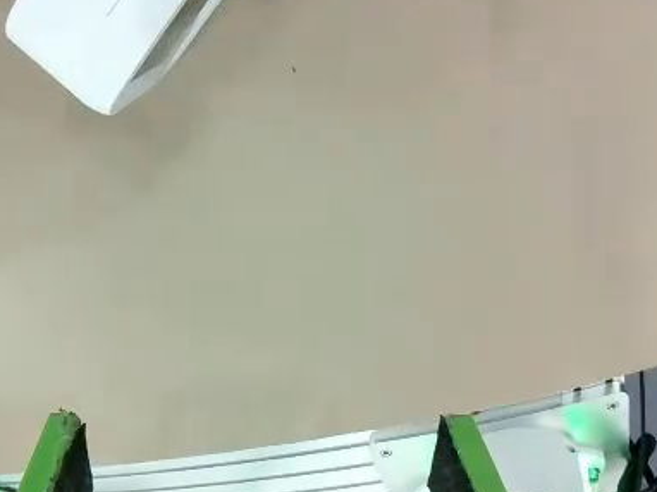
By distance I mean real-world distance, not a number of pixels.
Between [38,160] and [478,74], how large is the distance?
20.5 centimetres

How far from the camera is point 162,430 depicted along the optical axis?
36.7 centimetres

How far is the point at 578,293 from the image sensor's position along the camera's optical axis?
28.8 centimetres

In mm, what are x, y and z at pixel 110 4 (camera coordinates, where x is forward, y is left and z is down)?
(166, 62, -72)

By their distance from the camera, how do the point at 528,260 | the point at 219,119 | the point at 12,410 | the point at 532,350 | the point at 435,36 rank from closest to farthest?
the point at 435,36, the point at 219,119, the point at 528,260, the point at 532,350, the point at 12,410

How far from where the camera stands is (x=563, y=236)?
0.27 m

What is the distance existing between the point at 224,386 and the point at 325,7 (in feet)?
0.69

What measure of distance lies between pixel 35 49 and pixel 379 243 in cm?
16.9

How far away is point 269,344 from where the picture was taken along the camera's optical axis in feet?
1.05

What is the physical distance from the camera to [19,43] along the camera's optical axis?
17.6 cm

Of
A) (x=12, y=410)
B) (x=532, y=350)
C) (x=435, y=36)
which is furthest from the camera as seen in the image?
(x=12, y=410)

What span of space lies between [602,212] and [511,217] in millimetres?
44

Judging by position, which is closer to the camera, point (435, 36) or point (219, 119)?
point (435, 36)

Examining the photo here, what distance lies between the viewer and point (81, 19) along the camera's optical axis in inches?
6.69

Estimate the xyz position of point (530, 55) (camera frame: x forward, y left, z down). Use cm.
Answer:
(23.4, -8.2, -7.5)

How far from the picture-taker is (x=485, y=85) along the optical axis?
0.794 feet

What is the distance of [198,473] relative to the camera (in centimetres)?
61.9

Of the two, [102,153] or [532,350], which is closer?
[102,153]

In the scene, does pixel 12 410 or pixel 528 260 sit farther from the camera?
pixel 12 410

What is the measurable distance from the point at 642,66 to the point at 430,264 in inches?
5.15

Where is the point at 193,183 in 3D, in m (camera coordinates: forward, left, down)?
(0.276, 0.060, -0.029)

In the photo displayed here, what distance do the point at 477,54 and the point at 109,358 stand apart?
10.05 inches

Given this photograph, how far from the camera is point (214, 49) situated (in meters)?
0.24
